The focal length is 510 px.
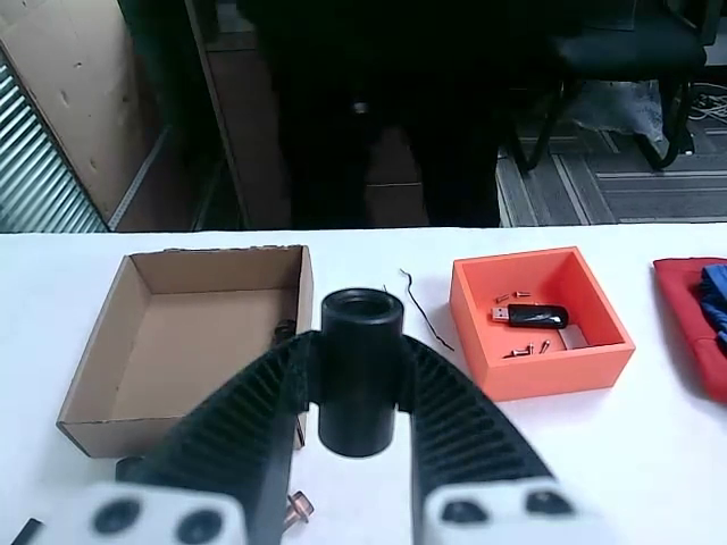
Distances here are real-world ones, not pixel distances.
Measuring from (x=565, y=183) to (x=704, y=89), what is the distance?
0.81 meters

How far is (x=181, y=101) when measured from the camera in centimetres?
156.5

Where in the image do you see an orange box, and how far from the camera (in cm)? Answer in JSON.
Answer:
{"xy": [545, 366], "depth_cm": 34.0}

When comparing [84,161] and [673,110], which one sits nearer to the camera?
[84,161]

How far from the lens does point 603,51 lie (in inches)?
53.21

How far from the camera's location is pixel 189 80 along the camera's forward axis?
1626mm

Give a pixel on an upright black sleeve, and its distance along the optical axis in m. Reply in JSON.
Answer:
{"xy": [361, 327], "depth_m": 0.136}

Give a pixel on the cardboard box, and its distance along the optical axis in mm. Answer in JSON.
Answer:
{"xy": [98, 382], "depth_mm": 363}

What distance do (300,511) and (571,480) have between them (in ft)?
0.56

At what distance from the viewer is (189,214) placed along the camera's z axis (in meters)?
1.57

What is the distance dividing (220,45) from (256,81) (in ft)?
0.30

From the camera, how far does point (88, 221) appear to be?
111.5 cm

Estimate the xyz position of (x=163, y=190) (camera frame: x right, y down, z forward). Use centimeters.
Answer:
(-58.7, -23.0, 143.0)

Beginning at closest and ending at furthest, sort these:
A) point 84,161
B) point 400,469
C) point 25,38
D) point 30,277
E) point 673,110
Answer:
point 400,469, point 30,277, point 25,38, point 84,161, point 673,110

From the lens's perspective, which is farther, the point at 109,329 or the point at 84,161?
the point at 84,161

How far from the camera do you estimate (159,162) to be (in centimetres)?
141.6

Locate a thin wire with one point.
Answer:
(417, 309)

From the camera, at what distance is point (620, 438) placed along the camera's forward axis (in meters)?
0.35

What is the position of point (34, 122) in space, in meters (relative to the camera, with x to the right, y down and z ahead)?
(-0.646, -0.287, 0.975)

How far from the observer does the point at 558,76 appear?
139.2 centimetres

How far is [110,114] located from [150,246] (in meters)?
0.89
